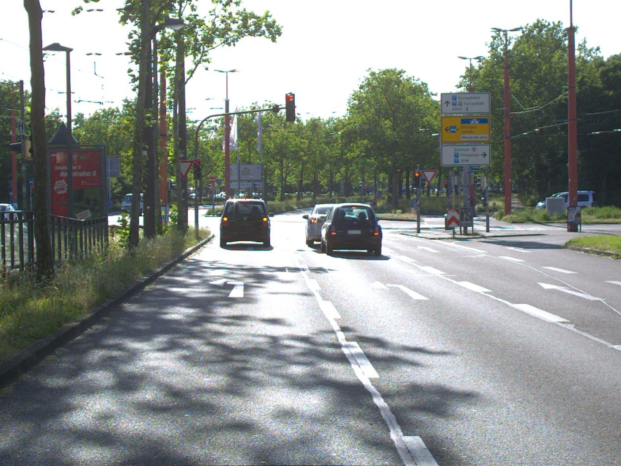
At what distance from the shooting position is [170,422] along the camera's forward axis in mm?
9238

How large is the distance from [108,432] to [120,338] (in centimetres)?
596

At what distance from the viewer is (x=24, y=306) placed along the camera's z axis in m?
15.5

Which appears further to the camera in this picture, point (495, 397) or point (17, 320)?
point (17, 320)

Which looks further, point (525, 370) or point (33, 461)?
point (525, 370)

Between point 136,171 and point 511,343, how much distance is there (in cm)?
1668

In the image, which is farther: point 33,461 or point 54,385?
point 54,385

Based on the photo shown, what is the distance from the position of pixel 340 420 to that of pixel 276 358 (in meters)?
3.55

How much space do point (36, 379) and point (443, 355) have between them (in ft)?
14.8

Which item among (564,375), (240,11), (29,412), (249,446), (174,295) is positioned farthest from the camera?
(240,11)

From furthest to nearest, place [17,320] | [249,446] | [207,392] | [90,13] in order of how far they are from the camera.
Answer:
[90,13] → [17,320] → [207,392] → [249,446]

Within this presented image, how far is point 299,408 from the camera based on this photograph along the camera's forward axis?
10196 millimetres

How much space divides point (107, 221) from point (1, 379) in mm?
19055

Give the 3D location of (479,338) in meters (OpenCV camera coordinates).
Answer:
(1.98, 1.21, 15.54)

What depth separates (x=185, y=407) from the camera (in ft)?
32.7

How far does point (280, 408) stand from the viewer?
10.0 meters

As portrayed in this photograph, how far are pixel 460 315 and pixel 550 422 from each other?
902 centimetres

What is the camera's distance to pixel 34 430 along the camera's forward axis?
872cm

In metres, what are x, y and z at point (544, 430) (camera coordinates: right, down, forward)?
(1.63, 1.36, 9.29)

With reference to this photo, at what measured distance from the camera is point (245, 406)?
10115mm

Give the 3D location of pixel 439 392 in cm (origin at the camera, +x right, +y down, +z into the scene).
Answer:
(107, 131, 1105)

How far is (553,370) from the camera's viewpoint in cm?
1265

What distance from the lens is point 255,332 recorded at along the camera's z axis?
15.7 meters
